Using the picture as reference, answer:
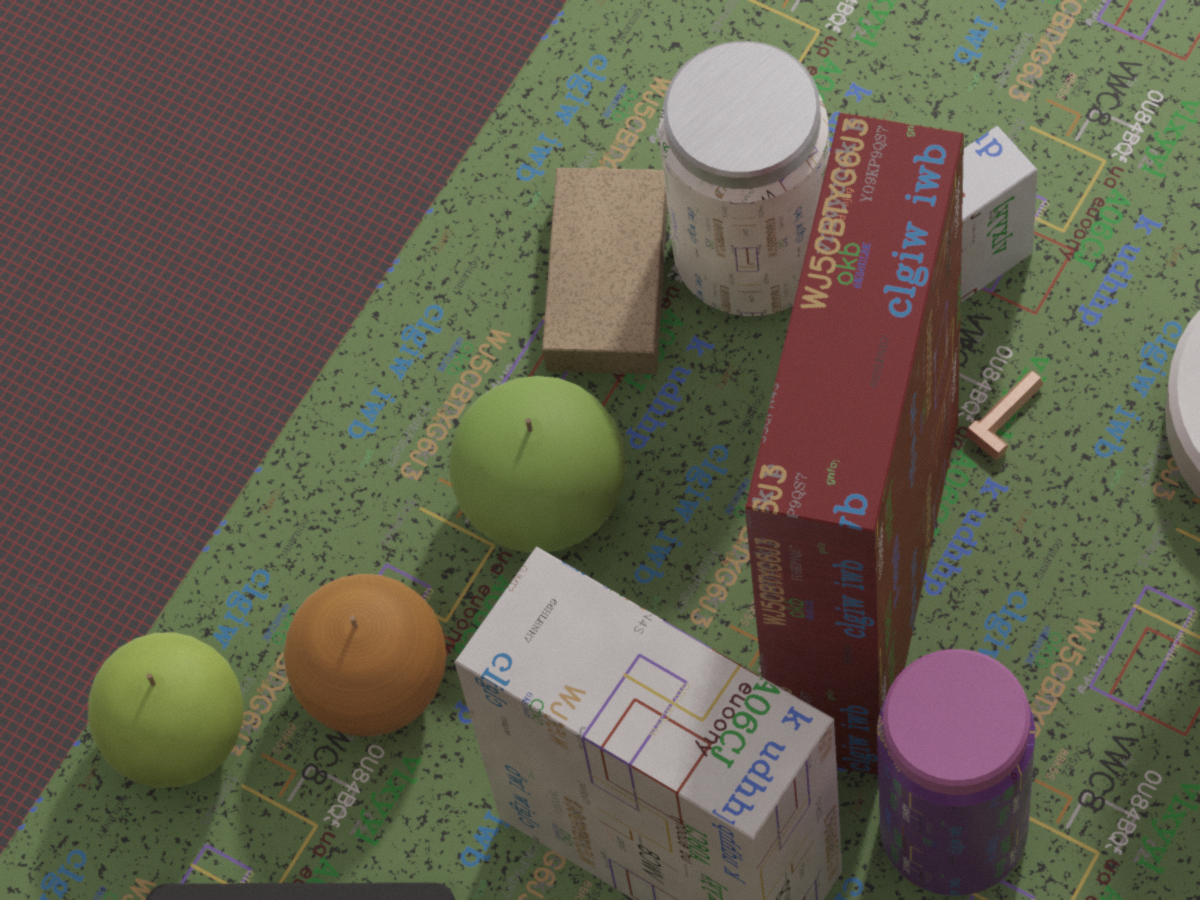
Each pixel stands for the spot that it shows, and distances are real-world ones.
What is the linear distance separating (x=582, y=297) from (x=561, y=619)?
0.296m

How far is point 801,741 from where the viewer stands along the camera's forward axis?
161.4 centimetres

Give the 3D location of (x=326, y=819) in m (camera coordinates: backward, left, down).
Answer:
(-1.825, 0.128, 0.173)

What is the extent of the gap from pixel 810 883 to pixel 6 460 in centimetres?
132.8

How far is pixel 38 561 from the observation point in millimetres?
2905

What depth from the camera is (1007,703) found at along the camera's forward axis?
1669mm

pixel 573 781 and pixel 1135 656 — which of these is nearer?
pixel 573 781

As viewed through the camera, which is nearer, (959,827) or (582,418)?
(959,827)

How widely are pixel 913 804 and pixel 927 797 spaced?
1.5cm

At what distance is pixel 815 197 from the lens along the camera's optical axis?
6.035 feet

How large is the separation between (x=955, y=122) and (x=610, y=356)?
8.65 inches

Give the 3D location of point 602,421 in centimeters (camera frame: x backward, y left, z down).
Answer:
(-183.2, -0.1, -1.3)

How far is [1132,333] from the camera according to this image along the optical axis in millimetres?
1901

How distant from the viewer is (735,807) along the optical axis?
1.604 meters

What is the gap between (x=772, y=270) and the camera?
187.3cm

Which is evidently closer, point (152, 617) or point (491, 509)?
point (491, 509)

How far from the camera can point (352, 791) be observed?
1830 mm

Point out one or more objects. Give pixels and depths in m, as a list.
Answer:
- jar [743,174]: 1.793 m
